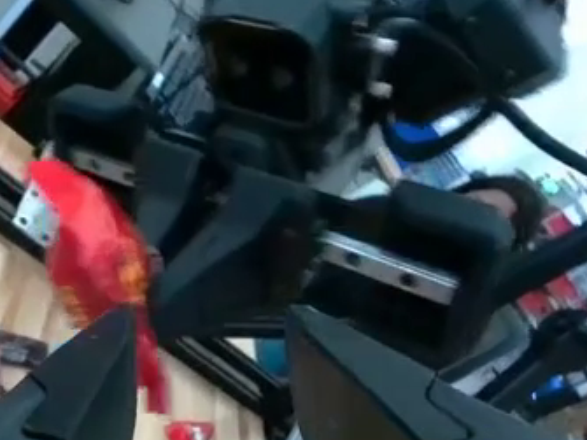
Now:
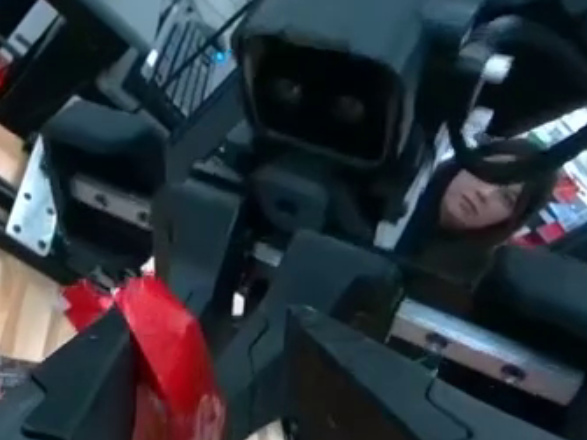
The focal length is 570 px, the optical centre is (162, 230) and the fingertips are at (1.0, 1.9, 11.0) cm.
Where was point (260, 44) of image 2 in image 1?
[219, 32]
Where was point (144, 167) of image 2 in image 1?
[130, 138]
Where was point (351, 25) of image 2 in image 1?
[279, 11]
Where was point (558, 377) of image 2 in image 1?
[441, 281]
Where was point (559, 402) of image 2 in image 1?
[443, 302]
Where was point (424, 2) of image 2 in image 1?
out of view
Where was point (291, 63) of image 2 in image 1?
[241, 46]
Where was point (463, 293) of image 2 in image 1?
[370, 220]
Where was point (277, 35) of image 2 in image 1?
[228, 20]
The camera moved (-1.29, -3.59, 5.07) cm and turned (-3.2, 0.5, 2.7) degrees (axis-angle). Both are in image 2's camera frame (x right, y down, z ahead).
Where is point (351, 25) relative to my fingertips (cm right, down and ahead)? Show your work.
Match in image 1: (279, 11)
Lens distortion: small
Without the rotation = (279, 11) rotated by (3.2, -0.5, -2.7) degrees = (265, -31)
Shift in x = 265 - 351 = -86 px
Pixels from centre = 265 - 162 = 103 px
Depth = (focal length × move right - pixels from centre × move ahead) / shift = (570 × (-1.29) - 103 × 5.07) / (-86) = (-735.3 - 522.21) / (-86) = -1257.51 / (-86) = 14.6 cm
Right of the camera = (x - centre x) × depth / focal length = (351 - 162) × 14.6 / 570 = 4.8 cm
Down from the camera = (y - centre y) × depth / focal length = (25 - 230) × 14.6 / 570 = -5.3 cm
Offset = (right, down, depth) - fingertips = (4.8, -5.3, 14.6) - (1.0, 1.9, 11.0) = (3.8, -7.2, 3.6) cm
Would the fingertips close on that exact spot? no
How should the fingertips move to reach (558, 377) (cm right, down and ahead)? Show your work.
Match in image 1: (441, 281)
Lens distortion: small
Without the rotation = (441, 281) rotated by (3.2, -0.5, -2.7) degrees = (435, 236)
Shift in y = 236 - 377 = -141 px
Pixels from centre = 236 - 230 = 6 px
Depth = (focal length × move down - pixels from centre × move ahead) / shift = (570 × (-3.59) - 6 × 5.07) / (-141) = (-2046.3 - 30.42) / (-141) = -2076.72 / (-141) = 14.7 cm
Right of the camera = (x - centre x) × depth / focal length = (558 - 162) × 14.7 / 570 = 10.2 cm
Down from the camera = (y - centre y) × depth / focal length = (377 - 230) × 14.7 / 570 = 3.8 cm
Offset = (right, down, depth) - fingertips = (10.2, 3.8, 14.7) - (1.0, 1.9, 11.0) = (9.2, 1.9, 3.7) cm
Would the fingertips close on that exact spot? no
